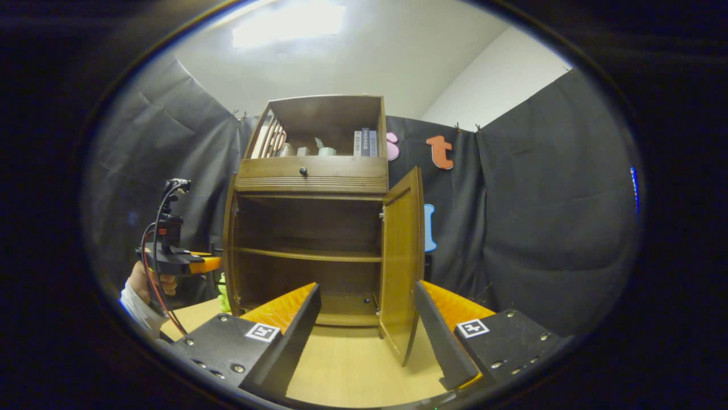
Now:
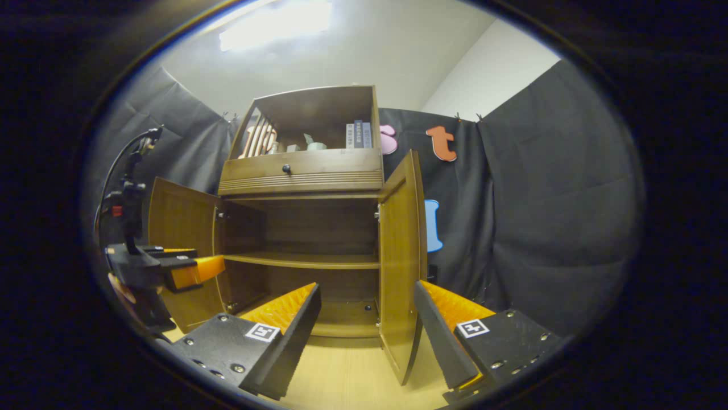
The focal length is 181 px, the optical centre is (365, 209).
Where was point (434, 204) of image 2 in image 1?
[430, 208]
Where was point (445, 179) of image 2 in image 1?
[441, 186]
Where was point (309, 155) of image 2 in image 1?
[323, 160]
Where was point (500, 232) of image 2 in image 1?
[490, 236]
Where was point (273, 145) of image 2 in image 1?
[284, 146]
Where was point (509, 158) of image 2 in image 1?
[503, 167]
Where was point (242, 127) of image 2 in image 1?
[257, 128]
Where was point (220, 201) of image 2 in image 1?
[236, 197]
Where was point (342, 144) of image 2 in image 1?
[350, 150]
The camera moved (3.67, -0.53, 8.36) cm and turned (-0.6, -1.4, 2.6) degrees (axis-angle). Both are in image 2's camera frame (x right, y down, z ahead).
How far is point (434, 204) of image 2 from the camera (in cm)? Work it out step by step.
Match in image 1: (430, 208)
Lens distortion: small
Corrected for the turn = (430, 208) rotated by (0.6, 1.4, -2.6) degrees = (435, 203)
Disparity in x = 435 - 434 = 1 px, too small to triangulate
Estimated depth ≈ 95.1 cm
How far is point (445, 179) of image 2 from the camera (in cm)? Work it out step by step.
Match in image 1: (441, 186)
Lens distortion: small
Corrected for the turn = (441, 186) rotated by (0.6, 1.4, -2.6) degrees = (445, 180)
Disparity in y = 180 - 179 = 1 px, too small to triangulate
Estimated depth ≈ 99.4 cm
